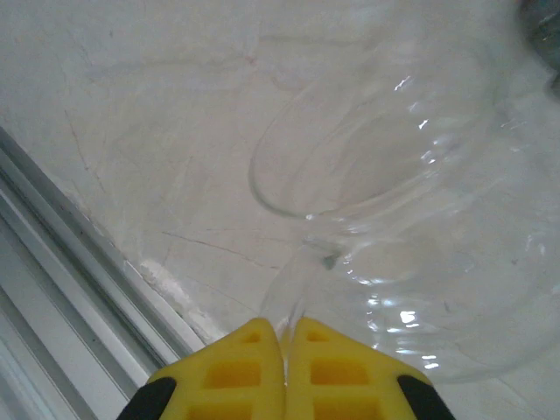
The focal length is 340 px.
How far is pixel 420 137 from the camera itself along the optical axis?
0.198 metres

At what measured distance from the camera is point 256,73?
0.743 ft

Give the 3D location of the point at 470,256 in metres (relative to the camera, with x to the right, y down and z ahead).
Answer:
(0.103, 0.024, 0.180)

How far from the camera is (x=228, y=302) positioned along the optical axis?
7.82 inches

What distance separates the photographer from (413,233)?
0.188 m

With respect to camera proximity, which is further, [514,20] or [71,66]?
[71,66]

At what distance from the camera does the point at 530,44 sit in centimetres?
18.4

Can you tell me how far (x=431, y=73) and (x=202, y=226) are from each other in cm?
16.7

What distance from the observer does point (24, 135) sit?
0.251 m

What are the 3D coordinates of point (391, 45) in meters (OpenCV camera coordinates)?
(0.072, -0.103, 0.213)

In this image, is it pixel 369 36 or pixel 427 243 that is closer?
pixel 427 243

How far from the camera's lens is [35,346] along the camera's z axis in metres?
0.217

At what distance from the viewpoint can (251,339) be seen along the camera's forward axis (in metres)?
0.080

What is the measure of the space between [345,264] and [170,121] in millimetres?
148

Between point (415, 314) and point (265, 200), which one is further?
point (265, 200)

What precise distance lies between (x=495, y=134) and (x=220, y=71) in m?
0.173

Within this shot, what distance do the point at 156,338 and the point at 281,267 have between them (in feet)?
0.282

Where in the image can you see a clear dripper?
(411, 219)
